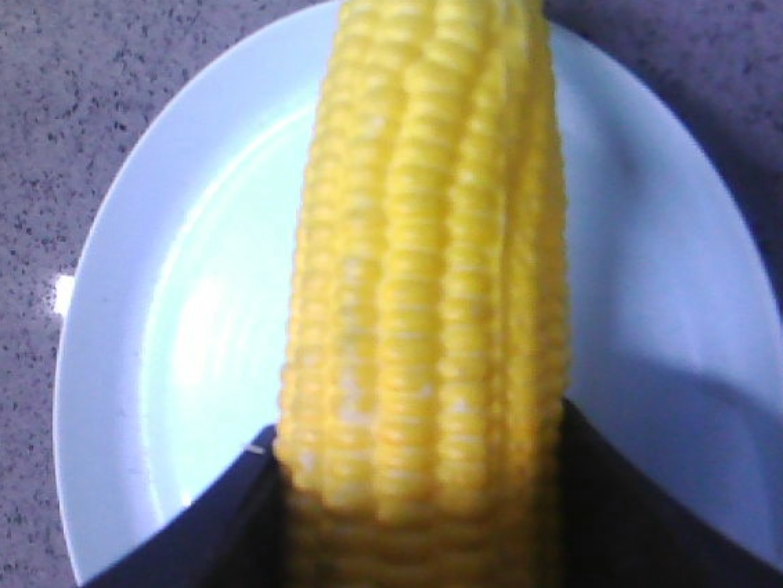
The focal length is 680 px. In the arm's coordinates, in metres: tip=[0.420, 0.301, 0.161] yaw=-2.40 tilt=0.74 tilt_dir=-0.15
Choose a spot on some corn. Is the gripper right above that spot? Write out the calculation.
Corn: at (424, 381)
Spot straight below the gripper: (517, 458)
Error right in the image ~ 0.014 m (measured in the arm's xy plane; from this camera angle, the point appears left of the landing spot)
Error up in the image ~ 0.014 m
Image right, in the arm's axes = (cos(yaw), sin(yaw)) = (cos(-2.40), sin(-2.40)) = (-0.737, -0.675)
Image up, in the arm's axes = (-sin(yaw), cos(yaw)) = (0.675, -0.737)
Move = error right * image right + error up * image up = 0.014 * (-0.737, -0.675) + 0.014 * (0.675, -0.737) = (-0.001, -0.020) m
New position = tip + move = (0.420, 0.301) + (-0.001, -0.020) = (0.419, 0.281) m
Length of the move = sqrt((-0.001)**2 + (-0.020)**2) = 0.02002 m
Lined up (within 0.02 m)? 0.02002 >= 0.02, so no
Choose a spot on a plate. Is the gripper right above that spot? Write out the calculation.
Plate: at (172, 346)
Spot straight below the gripper: (517, 458)
Error right in the image ~ -0.101 m
Error up in the image ~ 0.032 m
Image right, in the arm's axes = (cos(yaw), sin(yaw)) = (cos(-2.40), sin(-2.40)) = (-0.737, -0.675)
Image up, in the arm's axes = (-sin(yaw), cos(yaw)) = (0.675, -0.737)
Move = error right * image right + error up * image up = -0.101 * (-0.737, -0.675) + 0.032 * (0.675, -0.737) = (0.096, 0.045) m
New position = tip + move = (0.420, 0.301) + (0.096, 0.045) = (0.516, 0.346) m
Length of the move = sqrt(0.096**2 + 0.045**2) = 0.106 m
Lined up (within 0.02 m)? 0.106 >= 0.02, so no
